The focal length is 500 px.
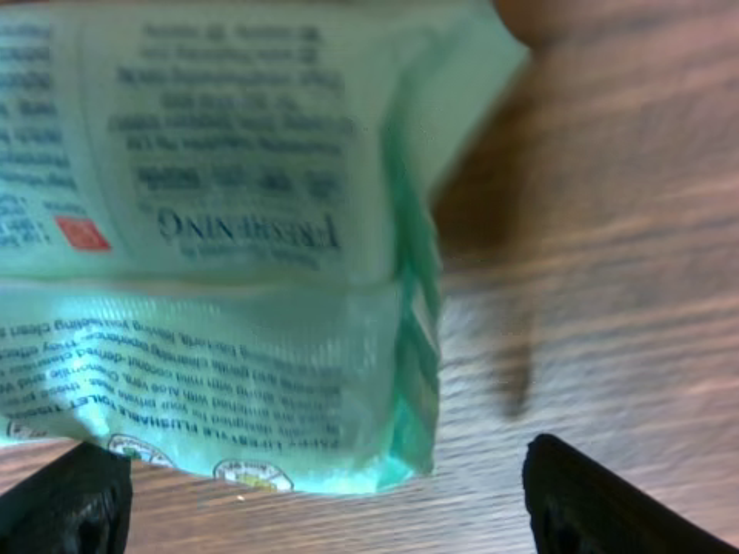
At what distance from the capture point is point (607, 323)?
94 millimetres

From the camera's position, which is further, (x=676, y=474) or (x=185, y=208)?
(x=676, y=474)

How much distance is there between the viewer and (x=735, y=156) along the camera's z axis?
0.079 m

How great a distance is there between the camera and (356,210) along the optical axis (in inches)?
2.38

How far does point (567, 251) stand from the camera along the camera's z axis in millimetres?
87

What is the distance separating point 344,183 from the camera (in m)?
0.059

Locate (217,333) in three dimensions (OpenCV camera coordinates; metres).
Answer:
(-0.021, 0.008, 0.066)

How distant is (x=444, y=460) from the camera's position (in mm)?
112

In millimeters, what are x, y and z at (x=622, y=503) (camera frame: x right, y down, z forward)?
(34, 30, 68)

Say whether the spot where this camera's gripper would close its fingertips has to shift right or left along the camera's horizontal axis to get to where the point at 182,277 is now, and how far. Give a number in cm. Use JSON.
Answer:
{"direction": "left", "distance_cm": 1.9}

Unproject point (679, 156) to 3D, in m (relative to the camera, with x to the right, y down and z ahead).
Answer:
(0.047, -0.019, 0.079)

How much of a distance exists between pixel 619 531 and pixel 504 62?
0.065 metres

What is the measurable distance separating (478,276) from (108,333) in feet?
0.196

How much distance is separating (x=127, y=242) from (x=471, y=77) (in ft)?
0.163

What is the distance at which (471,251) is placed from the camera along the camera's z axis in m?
0.087

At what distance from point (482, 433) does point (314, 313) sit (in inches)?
2.37

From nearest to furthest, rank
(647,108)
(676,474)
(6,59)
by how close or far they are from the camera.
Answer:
(6,59)
(647,108)
(676,474)

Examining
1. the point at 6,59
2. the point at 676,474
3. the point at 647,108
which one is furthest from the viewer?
the point at 676,474

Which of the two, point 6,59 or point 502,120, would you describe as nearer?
point 6,59

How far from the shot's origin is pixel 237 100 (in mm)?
55

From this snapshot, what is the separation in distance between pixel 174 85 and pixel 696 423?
0.116 meters

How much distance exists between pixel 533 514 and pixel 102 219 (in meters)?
0.088

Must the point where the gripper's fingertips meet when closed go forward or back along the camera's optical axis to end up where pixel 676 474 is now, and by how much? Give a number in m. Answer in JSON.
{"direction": "forward", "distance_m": 0.020}

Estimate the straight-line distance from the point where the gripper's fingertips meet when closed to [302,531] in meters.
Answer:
0.045

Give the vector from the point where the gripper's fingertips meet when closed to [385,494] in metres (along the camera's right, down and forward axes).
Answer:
(0.010, 0.017, 0.023)

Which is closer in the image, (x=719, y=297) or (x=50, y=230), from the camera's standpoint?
(x=50, y=230)

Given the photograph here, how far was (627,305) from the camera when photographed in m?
0.092
